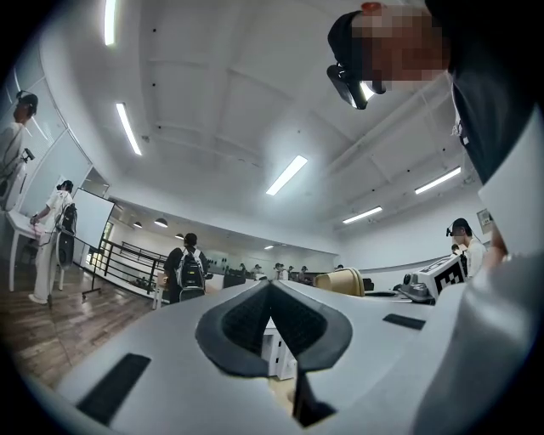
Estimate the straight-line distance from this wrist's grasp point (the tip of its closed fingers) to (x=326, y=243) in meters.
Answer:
5.504

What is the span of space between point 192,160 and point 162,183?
3.606 feet

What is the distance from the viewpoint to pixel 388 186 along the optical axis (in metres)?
2.847

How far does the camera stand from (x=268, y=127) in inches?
90.78

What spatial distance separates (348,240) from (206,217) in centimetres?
551.7

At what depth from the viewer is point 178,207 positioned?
305.5 cm

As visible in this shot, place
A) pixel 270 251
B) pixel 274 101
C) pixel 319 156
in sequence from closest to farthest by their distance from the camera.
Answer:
pixel 274 101, pixel 319 156, pixel 270 251

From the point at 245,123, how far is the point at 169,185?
8.873ft

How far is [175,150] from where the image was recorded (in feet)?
9.467

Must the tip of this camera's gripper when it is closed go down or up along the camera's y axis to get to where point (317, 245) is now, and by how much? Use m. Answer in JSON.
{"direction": "down", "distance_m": 0.993}

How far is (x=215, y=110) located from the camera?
2.017 m

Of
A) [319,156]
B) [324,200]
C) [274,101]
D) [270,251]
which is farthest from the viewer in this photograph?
[270,251]

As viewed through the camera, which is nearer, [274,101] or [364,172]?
[274,101]

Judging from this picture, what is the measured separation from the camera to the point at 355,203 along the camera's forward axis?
12.611 feet

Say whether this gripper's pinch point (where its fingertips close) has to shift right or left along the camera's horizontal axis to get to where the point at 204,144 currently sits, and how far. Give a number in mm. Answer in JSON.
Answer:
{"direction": "left", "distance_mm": 1667}

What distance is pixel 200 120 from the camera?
2.198 metres

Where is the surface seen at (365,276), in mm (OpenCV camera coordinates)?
(3724, 2303, 4129)

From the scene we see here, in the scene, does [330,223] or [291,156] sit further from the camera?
[330,223]

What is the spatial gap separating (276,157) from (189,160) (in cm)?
252.9

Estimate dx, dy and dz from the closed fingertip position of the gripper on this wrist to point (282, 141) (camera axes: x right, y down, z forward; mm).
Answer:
(262, -1731, 2447)

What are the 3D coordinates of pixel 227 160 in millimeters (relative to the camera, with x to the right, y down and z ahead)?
(-1152, -1564, 3197)

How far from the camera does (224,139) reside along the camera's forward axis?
265.2 cm

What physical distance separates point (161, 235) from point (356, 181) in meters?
9.183

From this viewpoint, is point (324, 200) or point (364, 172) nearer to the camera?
point (364, 172)

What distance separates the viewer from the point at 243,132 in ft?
8.149

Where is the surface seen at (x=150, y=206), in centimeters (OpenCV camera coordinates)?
(-317.9, -30.0, 269.7)

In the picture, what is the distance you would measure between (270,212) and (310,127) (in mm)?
2759
